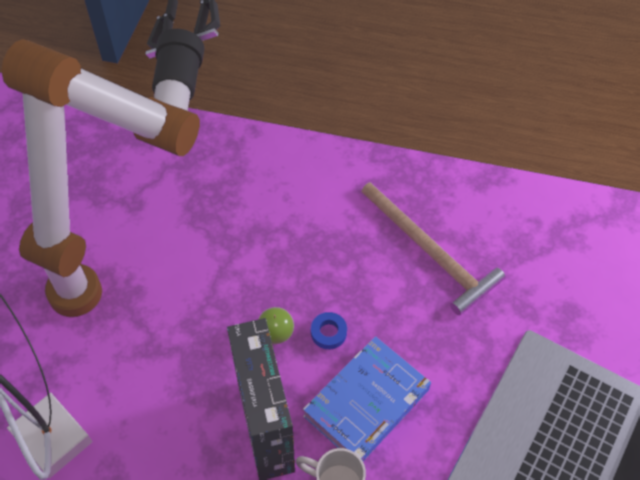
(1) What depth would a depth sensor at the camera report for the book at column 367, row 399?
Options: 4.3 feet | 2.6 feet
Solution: 4.3 feet
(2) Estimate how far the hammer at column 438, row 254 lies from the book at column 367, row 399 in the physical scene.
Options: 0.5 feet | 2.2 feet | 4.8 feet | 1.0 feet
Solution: 1.0 feet
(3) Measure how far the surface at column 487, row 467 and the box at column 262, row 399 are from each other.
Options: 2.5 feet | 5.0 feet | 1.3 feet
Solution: 1.3 feet
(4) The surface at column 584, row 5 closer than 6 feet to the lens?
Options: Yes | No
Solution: No
